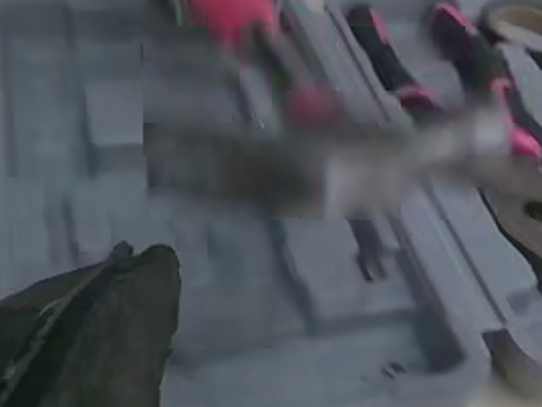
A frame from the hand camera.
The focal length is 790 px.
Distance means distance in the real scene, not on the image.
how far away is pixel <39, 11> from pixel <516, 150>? 17.7 cm.
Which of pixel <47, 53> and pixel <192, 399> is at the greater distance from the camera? Pixel <47, 53>.
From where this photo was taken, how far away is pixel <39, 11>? 29.9 cm.
